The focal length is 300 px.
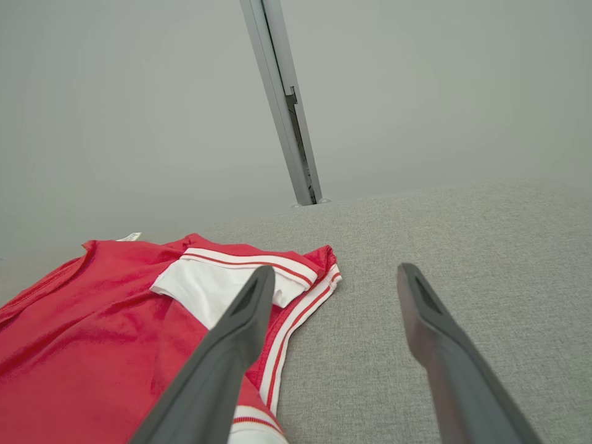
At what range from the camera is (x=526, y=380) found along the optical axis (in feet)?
0.542

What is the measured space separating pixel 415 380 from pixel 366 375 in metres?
0.033

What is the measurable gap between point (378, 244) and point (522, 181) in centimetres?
25.7

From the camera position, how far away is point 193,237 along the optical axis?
362mm

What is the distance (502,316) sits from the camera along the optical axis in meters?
0.208

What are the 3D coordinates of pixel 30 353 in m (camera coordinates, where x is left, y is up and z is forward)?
(0.238, -0.118, 0.284)

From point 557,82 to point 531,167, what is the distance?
17.5 centimetres

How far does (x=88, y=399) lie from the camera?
22.7 centimetres

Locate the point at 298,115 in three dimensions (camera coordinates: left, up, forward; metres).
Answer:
(-0.007, 0.228, 0.679)

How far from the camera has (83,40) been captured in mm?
656

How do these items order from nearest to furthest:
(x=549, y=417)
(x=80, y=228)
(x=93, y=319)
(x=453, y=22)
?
1. (x=549, y=417)
2. (x=93, y=319)
3. (x=453, y=22)
4. (x=80, y=228)

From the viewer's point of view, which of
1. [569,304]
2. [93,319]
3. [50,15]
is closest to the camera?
[569,304]

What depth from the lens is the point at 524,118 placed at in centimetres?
59.6

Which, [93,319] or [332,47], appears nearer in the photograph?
[93,319]

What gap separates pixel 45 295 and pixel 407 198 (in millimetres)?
459

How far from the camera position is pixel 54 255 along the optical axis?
1.770 ft

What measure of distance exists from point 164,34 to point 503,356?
0.743 m

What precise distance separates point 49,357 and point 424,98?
696mm

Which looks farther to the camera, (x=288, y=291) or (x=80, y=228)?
(x=80, y=228)

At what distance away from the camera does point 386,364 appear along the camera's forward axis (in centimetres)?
19.8

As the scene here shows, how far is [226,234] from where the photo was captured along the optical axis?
43.2 cm

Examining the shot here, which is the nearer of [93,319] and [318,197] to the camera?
[93,319]

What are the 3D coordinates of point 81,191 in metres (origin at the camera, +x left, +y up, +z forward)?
(0.539, 0.075, 0.831)
